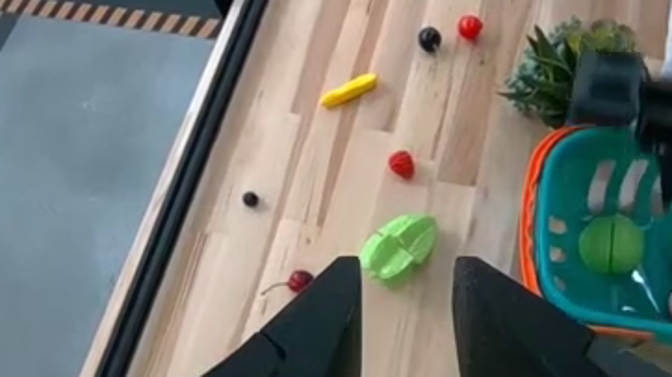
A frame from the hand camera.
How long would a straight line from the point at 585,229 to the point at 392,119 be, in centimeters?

21.8

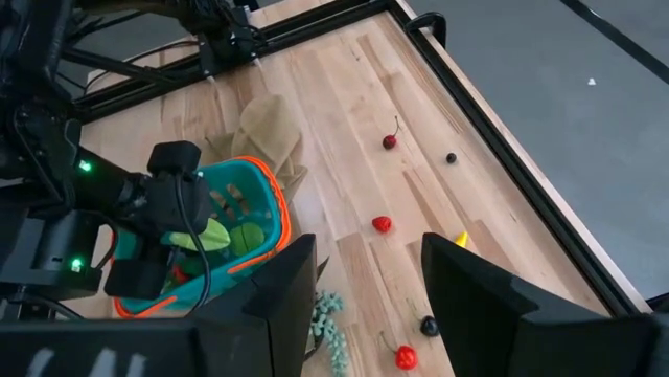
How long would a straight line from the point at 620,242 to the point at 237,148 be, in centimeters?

137.2

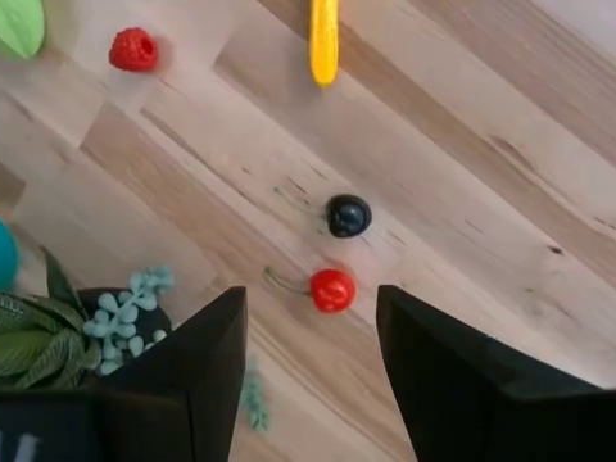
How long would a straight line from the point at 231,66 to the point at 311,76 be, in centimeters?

4.5

